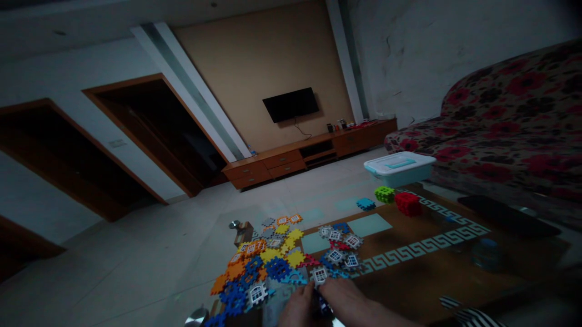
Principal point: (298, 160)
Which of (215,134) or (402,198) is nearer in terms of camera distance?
(402,198)

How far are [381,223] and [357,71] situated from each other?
2.675 metres

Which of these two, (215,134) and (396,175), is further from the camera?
(215,134)

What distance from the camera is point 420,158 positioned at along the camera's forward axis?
2.106ft

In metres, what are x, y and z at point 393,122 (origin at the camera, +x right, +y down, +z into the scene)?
(1.519, -0.805, 2.296)

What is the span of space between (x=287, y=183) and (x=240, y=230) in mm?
1263

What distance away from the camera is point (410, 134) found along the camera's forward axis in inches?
44.87

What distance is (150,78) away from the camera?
153.4 cm

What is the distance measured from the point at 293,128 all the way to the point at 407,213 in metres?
2.076

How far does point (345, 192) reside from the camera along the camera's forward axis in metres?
1.309

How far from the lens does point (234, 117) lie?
200.2cm

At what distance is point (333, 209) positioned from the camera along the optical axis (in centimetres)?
116.6

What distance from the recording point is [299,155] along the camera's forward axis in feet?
6.753

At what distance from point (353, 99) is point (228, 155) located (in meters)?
2.220

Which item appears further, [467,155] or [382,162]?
[467,155]

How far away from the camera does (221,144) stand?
208.8 cm

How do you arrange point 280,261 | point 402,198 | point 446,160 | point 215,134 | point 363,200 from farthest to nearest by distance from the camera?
1. point 215,134
2. point 446,160
3. point 363,200
4. point 402,198
5. point 280,261

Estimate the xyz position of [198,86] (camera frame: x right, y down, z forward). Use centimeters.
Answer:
(-117.9, -116.8, 169.8)

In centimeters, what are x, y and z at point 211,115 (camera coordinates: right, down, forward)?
(-113.8, -79.4, 189.7)

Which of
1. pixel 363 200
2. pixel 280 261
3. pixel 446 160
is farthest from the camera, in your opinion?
pixel 446 160

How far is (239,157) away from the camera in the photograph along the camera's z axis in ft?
7.479

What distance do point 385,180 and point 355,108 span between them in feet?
6.830

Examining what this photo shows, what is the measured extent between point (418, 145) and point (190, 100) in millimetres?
2416
